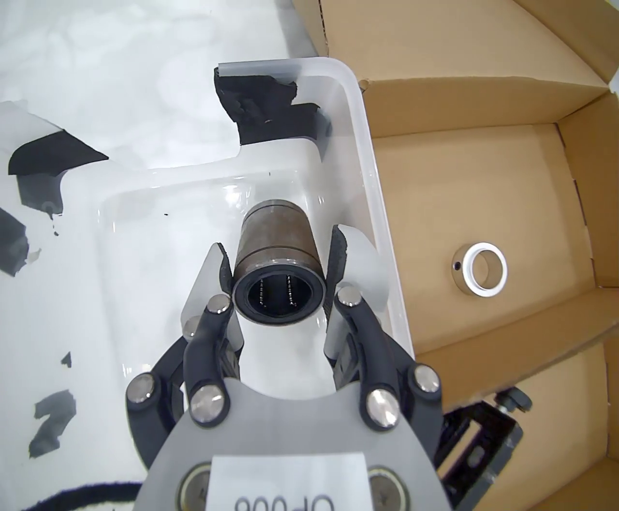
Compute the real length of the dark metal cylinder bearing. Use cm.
7.3 centimeters

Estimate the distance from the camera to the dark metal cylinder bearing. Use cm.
10.9 centimeters

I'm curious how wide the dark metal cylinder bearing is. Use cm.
4.2 centimeters

